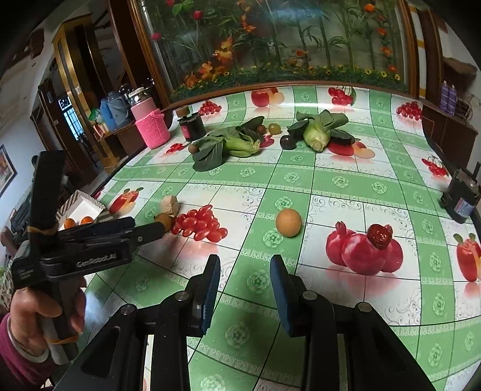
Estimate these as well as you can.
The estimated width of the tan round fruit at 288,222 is 1.1 inches.
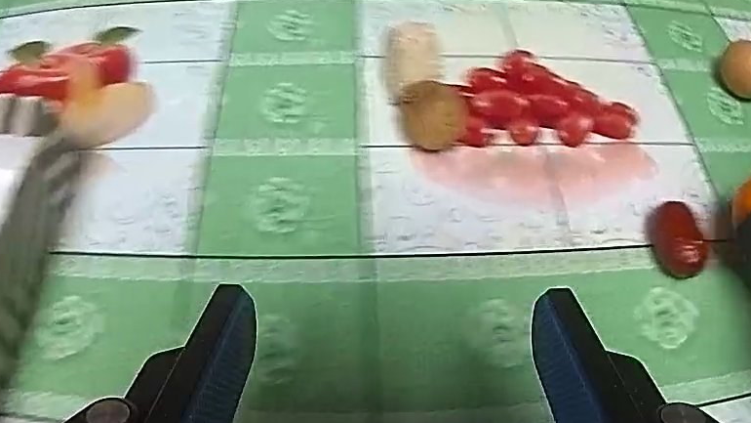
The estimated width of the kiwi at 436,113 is 1.0 inches.
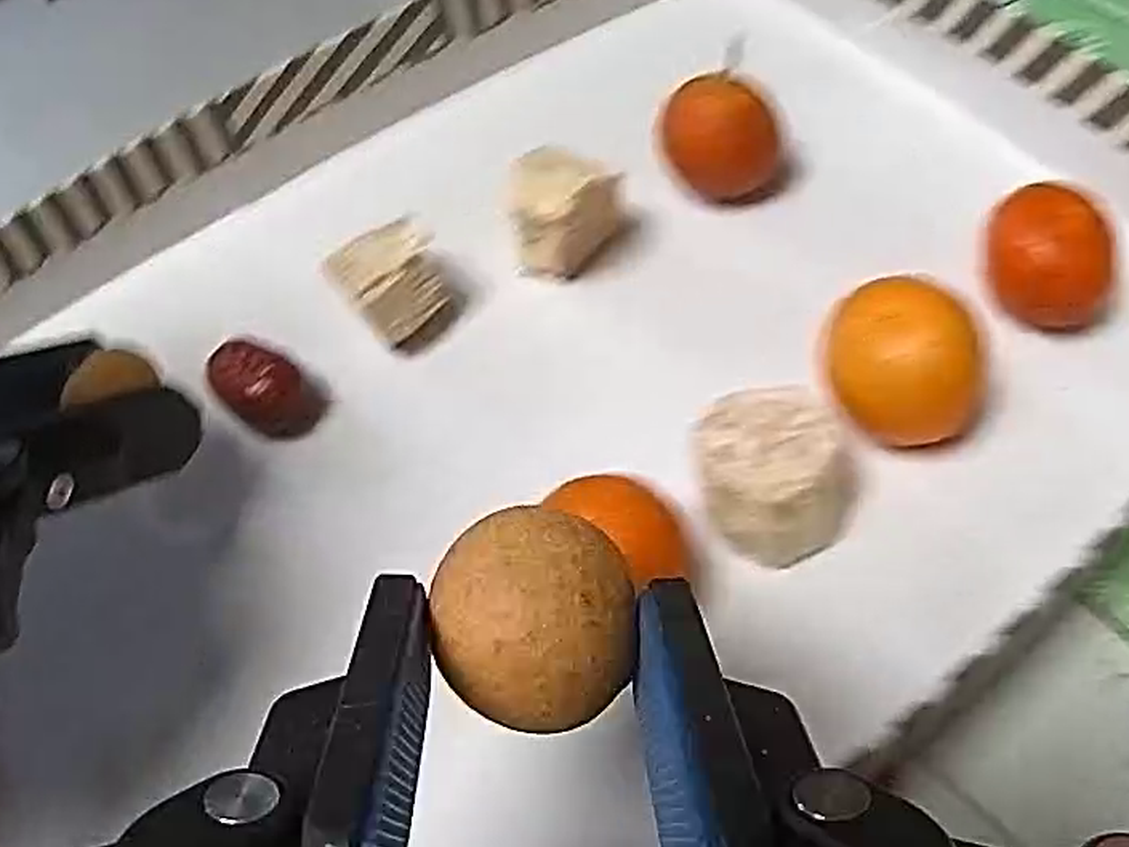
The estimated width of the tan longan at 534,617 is 0.9 inches.
